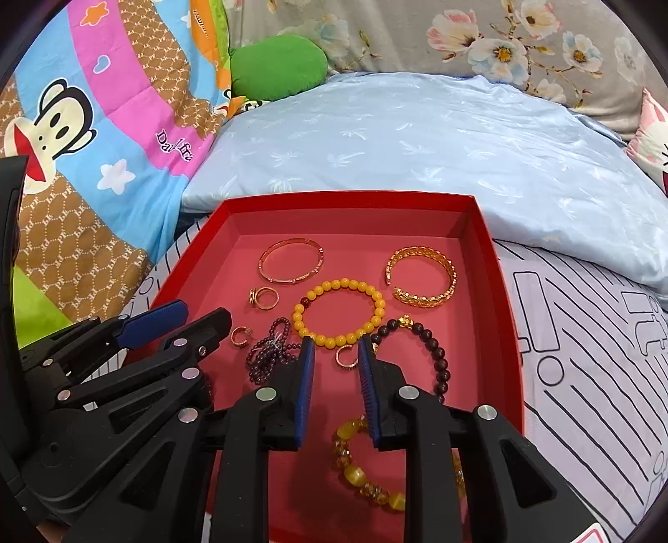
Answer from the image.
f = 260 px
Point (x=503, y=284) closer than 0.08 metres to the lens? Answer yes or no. no
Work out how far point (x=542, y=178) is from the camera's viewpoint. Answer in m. 0.221 metres
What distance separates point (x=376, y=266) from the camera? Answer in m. 0.216 metres
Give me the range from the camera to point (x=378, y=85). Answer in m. 0.602 metres
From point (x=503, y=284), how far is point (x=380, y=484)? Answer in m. 0.135 metres
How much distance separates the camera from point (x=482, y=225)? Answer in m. 0.167 metres
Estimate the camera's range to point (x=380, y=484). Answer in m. 0.111 metres
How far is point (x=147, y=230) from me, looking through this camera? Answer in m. 0.290 metres
